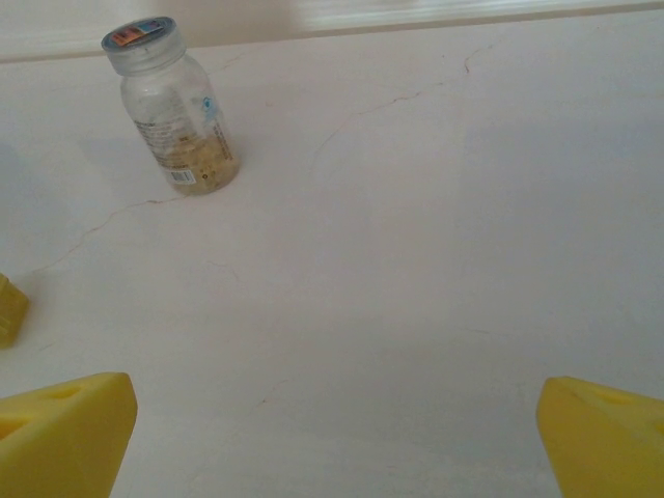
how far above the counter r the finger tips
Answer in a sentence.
The tips are 0.075m up.

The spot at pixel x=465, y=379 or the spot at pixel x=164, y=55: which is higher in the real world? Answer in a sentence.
The spot at pixel x=164, y=55 is higher.

